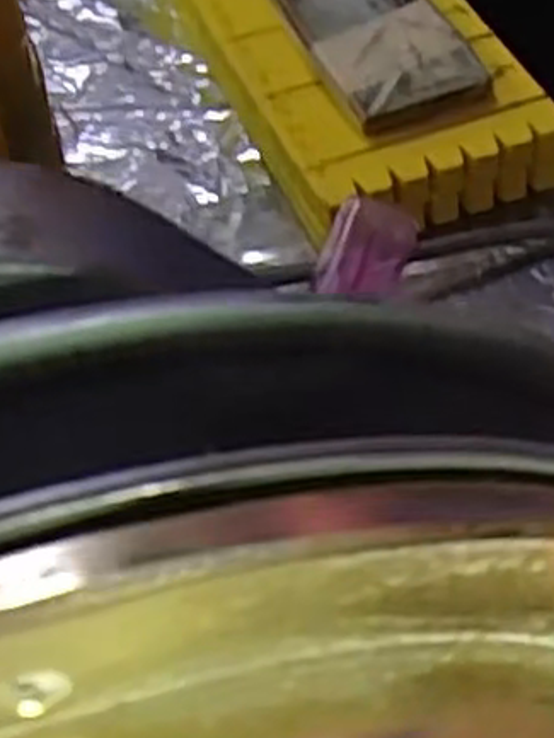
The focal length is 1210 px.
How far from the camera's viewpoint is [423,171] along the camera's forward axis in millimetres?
361

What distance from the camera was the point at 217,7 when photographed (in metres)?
0.42

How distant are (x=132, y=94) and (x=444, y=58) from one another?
12.2 centimetres

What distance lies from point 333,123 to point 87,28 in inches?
5.67

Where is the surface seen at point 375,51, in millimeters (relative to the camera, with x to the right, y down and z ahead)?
(31, -100, 379)

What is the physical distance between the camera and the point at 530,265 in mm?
360

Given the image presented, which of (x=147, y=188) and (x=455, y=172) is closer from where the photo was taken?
(x=455, y=172)

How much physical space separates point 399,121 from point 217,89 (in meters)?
0.09

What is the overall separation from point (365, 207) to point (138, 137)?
0.12 metres

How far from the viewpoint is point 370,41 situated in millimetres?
383

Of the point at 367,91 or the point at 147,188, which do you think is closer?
the point at 367,91

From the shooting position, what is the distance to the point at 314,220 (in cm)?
36.2

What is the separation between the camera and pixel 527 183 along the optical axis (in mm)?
372

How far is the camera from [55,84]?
448 mm

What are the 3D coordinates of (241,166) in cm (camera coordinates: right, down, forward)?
(-1.2, -6.8, 40.8)

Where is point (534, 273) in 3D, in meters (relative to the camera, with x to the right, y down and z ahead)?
(0.076, -0.028, 0.355)

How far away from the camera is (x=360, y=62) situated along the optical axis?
0.38 m

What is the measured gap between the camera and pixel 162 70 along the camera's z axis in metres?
0.45

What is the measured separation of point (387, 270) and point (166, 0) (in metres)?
0.18
